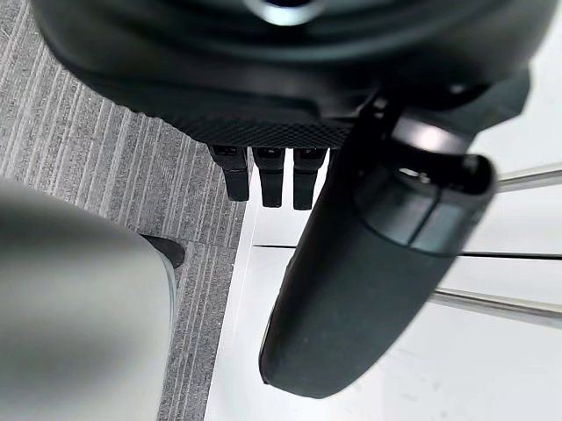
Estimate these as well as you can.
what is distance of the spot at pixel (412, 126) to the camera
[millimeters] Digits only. 45
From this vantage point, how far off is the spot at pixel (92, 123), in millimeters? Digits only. 527
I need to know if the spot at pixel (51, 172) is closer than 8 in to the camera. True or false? False.
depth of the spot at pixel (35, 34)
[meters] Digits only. 0.49
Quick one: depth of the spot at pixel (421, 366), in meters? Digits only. 0.17
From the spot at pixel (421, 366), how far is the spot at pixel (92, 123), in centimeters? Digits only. 67
